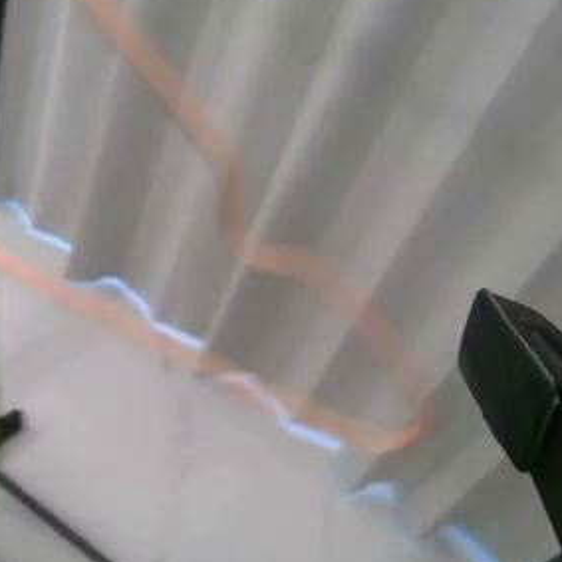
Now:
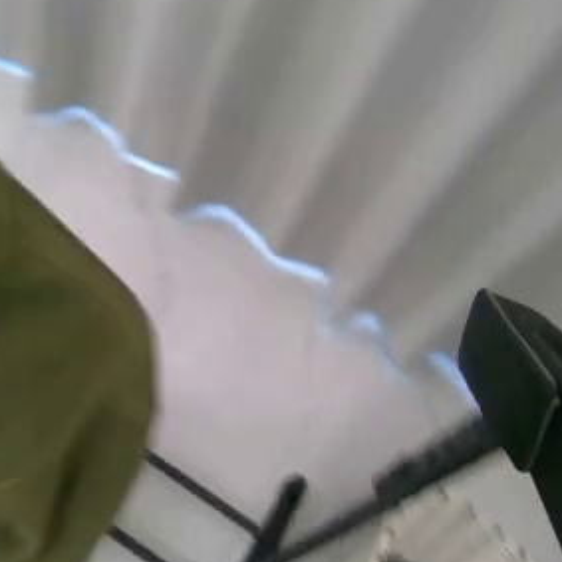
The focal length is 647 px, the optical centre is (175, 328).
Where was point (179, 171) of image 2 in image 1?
[205, 340]
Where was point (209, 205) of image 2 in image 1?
[232, 371]
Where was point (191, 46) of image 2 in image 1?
[225, 232]
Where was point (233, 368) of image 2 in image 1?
[254, 531]
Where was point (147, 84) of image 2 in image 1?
[181, 261]
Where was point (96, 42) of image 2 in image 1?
[136, 223]
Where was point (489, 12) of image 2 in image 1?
[493, 222]
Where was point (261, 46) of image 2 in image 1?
[289, 236]
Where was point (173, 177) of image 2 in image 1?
[198, 345]
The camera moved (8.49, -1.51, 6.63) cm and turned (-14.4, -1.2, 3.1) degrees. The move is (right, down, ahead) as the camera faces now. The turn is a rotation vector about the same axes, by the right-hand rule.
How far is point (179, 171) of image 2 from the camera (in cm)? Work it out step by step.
Same point in image 1: (205, 340)
Lens distortion: small
Without the rotation = (205, 340) rotated by (14.4, 1.2, -3.1) degrees = (216, 173)
Shift in x = 216 - 179 = 37 px
Pixels from centre = 216 - 175 = 41 px
Depth = (focal length * move right - pixels from centre * move ahead) / shift = (647 * 8.49 - 41 * 6.63) / 37 = (5493.03 - 271.83) / 37 = 5221.2 / 37 = 141.1 cm
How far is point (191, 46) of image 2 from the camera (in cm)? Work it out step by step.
Same point in image 1: (225, 232)
Lens distortion: small
Without the rotation = (225, 232) rotated by (14.4, 1.2, -3.1) degrees = (233, 52)
Shift in x = 233 - 191 = 42 px
Pixels from centre = 233 - 175 = 58 px
Depth = (focal length * move right - pixels from centre * move ahead) / shift = (647 * 8.49 - 58 * 6.63) / 42 = (5493.03 - 384.54) / 42 = 5108.49 / 42 = 121.6 cm
